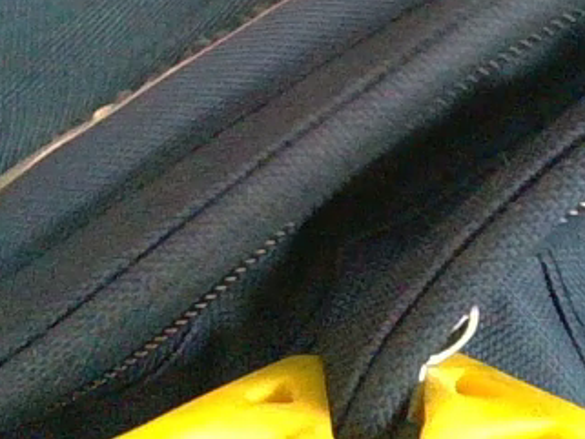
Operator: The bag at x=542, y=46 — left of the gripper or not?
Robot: no
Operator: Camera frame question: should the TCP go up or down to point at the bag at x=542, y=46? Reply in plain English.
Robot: Pointing the TCP at the bag at x=542, y=46 means moving it in the image up.
